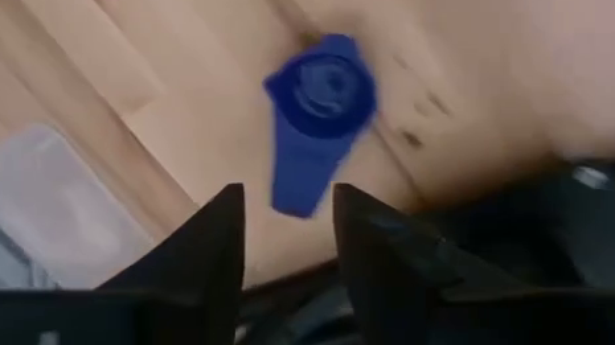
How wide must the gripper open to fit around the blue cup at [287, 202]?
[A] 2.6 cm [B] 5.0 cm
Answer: [B]
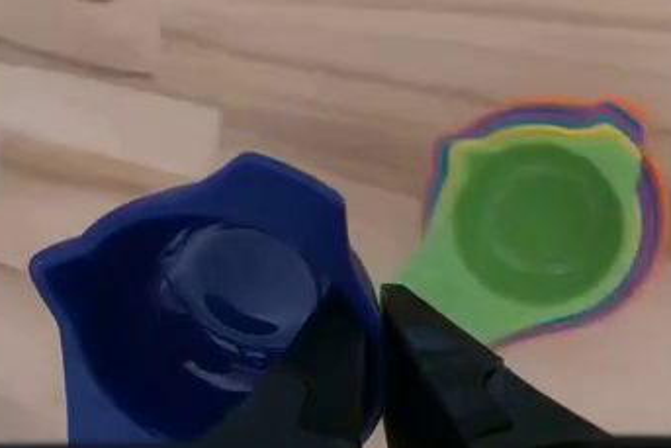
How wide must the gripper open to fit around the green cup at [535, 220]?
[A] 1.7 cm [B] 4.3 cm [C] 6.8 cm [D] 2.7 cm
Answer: [C]
